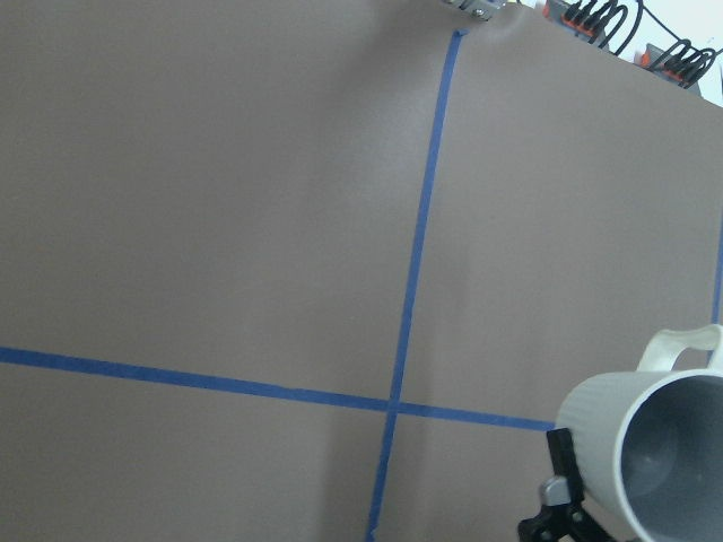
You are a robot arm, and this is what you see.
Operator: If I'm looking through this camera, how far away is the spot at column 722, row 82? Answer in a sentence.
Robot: It's about 79.8 centimeters away.
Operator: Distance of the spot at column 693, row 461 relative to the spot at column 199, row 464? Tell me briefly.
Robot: 32.9 centimeters
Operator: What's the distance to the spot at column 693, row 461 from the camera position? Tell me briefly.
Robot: Roughly 30.6 centimeters from the viewpoint.
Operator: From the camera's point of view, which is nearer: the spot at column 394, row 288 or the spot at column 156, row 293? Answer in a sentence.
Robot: The spot at column 156, row 293 is closer to the camera.
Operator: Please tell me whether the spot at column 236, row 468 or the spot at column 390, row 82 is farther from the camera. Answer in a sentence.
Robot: The farther one is the spot at column 390, row 82.
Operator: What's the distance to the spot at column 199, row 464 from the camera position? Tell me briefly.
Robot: About 39.4 centimeters.
